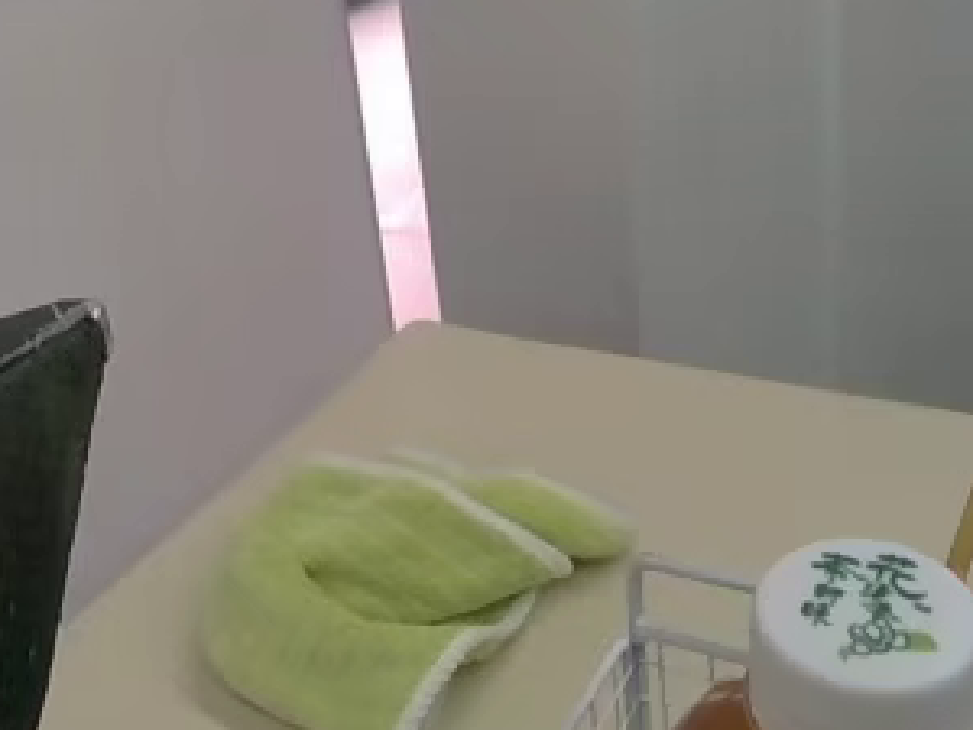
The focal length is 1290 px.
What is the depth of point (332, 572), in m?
0.552
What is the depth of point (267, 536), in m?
0.581
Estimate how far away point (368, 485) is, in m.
0.580
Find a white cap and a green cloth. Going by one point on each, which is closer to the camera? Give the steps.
White cap: pixel (867, 644), depth ≈ 16.2 cm
Green cloth: pixel (377, 579), depth ≈ 54.2 cm
Compare the depths: 16.2 < 54.2
Answer: white cap
